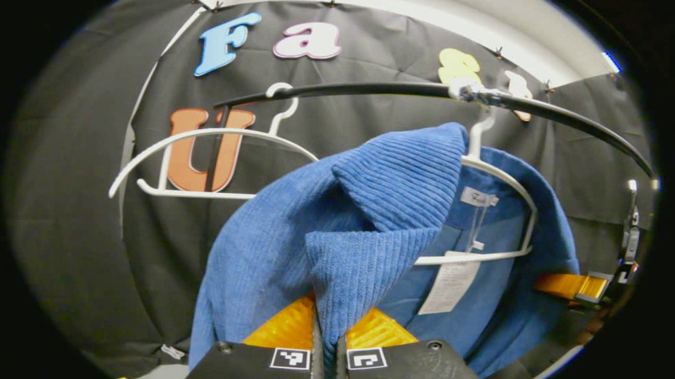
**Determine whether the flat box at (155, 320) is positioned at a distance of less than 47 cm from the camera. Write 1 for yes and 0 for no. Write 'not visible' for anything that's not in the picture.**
not visible

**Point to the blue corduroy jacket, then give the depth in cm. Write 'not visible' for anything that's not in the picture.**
(278, 240), 13.0 cm

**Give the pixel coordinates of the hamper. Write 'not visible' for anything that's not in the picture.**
not visible

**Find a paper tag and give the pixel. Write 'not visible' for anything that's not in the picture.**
(451, 282)

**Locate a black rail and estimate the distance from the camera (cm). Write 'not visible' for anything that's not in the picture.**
(373, 89), 20.6 cm

